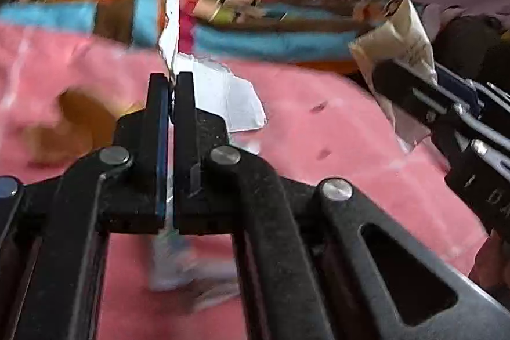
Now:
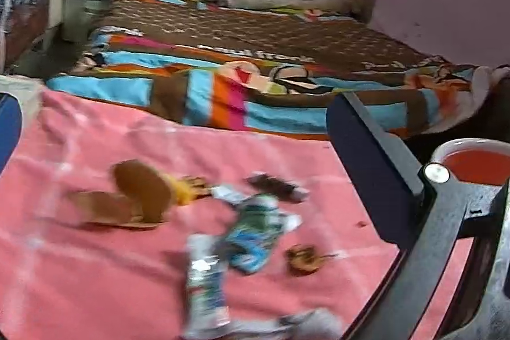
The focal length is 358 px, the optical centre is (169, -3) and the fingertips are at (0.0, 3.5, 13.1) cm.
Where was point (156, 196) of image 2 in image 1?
[105, 124]
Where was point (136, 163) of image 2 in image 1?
[82, 90]
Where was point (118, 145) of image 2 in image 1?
[63, 74]
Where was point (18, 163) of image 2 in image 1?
out of view
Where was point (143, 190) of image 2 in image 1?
[91, 117]
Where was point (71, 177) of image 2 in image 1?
[15, 111]
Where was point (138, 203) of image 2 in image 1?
[87, 133]
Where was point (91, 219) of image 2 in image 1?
[39, 156]
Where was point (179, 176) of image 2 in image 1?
[127, 101]
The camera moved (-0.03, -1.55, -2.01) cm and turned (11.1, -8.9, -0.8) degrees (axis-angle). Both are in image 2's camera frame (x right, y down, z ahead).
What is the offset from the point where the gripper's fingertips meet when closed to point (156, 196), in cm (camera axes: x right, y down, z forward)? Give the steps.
In image 1: (105, 124)
Lens distortion: too large to triangulate
Estimated depth ≈ 22.0 cm
Right of the camera ≈ -0.9 cm
Down from the camera ≈ 13.8 cm
Offset = (right, down, depth) − fingertips = (-0.9, 13.8, 22.0) − (0.0, 3.5, 13.1) = (-0.9, 10.3, 8.9) cm
Between the fingers? no
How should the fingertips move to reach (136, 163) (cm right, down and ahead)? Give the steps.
In image 1: (82, 90)
Lens distortion: too large to triangulate
Estimated depth ≈ 22.9 cm
Right of the camera ≈ -2.3 cm
Down from the camera ≈ 11.5 cm
Offset = (right, down, depth) − fingertips = (-2.3, 11.5, 22.9) − (0.0, 3.5, 13.1) = (-2.3, 8.0, 9.8) cm
Between the fingers? no
